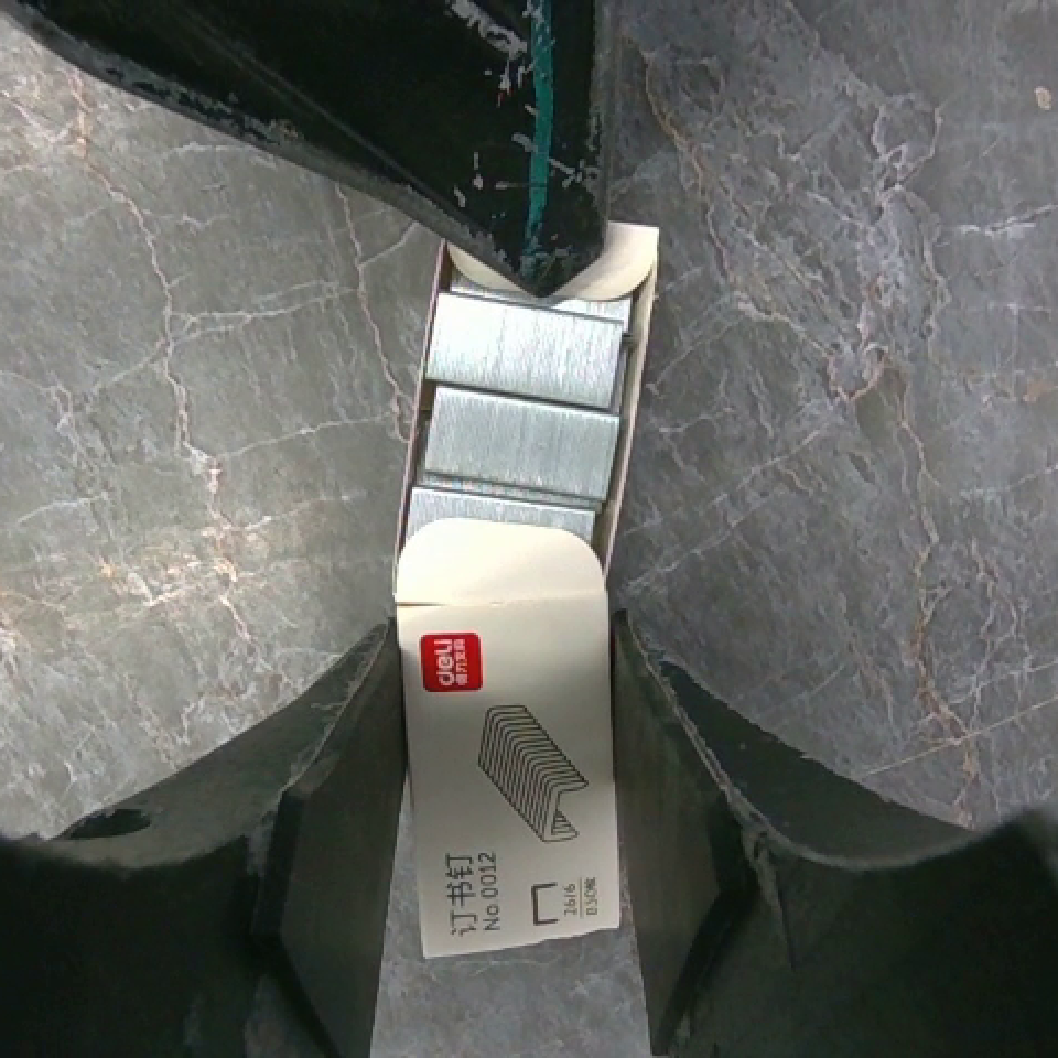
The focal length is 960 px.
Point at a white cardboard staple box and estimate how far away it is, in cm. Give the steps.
Location: (499, 589)
Edge pixels: (495, 523), (527, 941)
Size in the image = sqrt((527 - 495)**2 + (941 - 523)**2) = 419 px
True size ~ 6.4 cm
Distance = focal length * true size / size in the image = 960 * 6.4 / 419 = 14.7 cm
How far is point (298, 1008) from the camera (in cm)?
7.1
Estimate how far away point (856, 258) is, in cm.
14.7
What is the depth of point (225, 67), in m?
0.094
